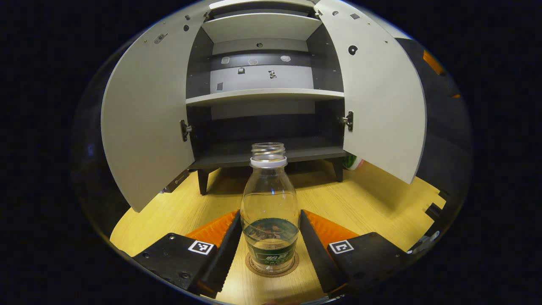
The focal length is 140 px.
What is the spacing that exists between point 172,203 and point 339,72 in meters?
0.729

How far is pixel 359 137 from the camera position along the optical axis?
0.298 meters

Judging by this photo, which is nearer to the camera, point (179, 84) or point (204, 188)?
point (179, 84)

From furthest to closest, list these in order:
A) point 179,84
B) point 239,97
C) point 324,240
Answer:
1. point 239,97
2. point 179,84
3. point 324,240

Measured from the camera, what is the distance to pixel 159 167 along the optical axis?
0.625 feet

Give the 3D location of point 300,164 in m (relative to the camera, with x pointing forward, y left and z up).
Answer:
(0.570, -0.131, -0.050)

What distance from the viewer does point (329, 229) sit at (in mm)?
91

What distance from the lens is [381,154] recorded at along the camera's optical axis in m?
0.224

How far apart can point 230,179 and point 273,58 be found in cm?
65.0

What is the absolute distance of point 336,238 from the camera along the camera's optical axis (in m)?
0.075

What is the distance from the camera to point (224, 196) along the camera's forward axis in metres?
0.386

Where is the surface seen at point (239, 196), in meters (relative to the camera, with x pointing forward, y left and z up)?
(0.387, 0.092, -0.145)

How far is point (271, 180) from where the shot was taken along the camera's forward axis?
0.369ft

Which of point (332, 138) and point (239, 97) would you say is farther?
point (332, 138)

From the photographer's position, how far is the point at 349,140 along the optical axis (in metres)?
0.344

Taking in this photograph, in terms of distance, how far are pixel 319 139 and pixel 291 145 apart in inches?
5.17

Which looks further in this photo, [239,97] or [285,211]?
[239,97]

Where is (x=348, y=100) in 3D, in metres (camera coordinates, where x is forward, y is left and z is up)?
(0.316, -0.227, 0.178)

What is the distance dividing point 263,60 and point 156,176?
65.5cm

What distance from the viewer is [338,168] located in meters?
0.401

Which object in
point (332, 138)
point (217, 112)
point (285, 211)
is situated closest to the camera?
point (285, 211)

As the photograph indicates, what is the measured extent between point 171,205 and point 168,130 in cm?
27.8

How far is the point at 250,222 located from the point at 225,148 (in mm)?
403
